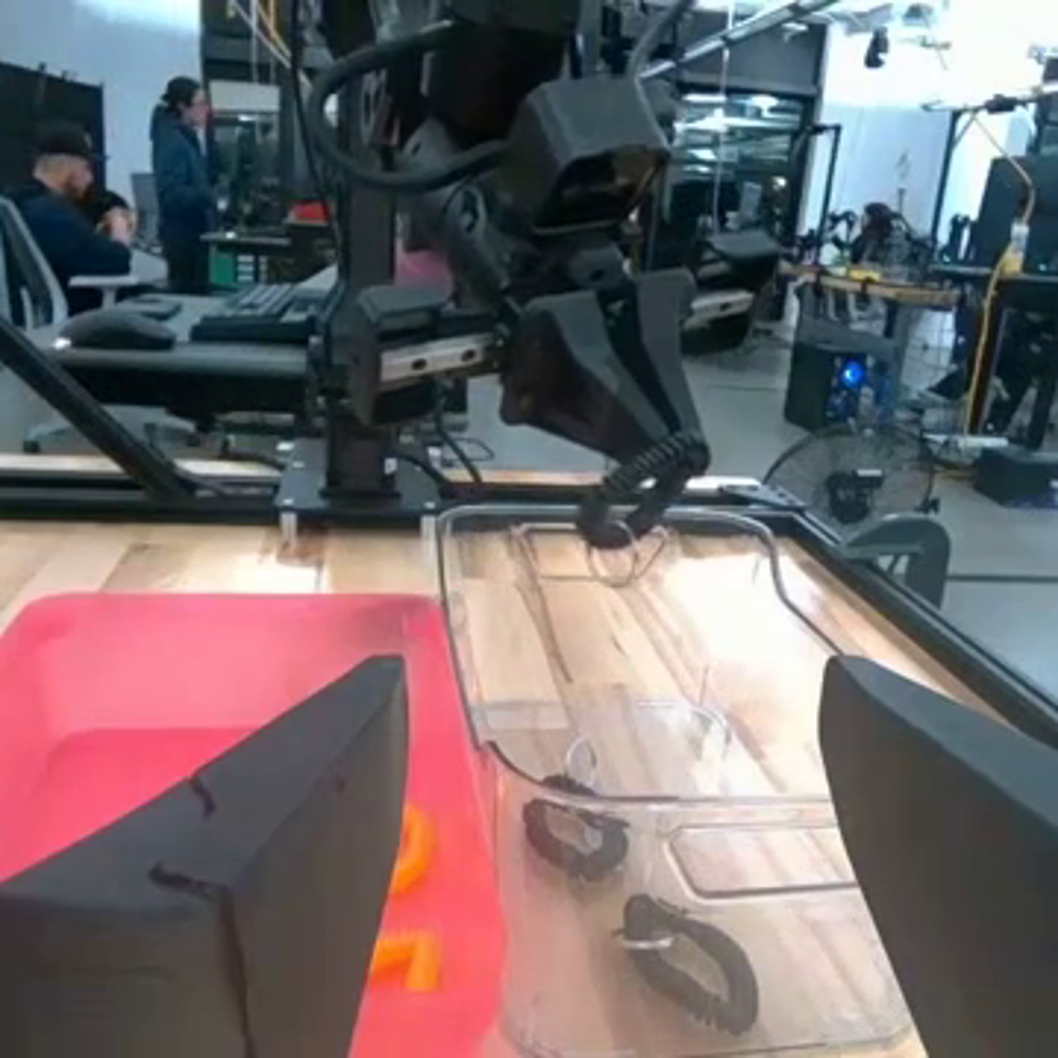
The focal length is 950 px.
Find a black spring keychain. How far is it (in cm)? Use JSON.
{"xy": [662, 924], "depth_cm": 36.0}
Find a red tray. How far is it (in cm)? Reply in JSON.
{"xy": [119, 689], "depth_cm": 44.3}
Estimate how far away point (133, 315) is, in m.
1.08
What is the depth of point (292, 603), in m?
0.45
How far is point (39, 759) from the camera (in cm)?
41.5
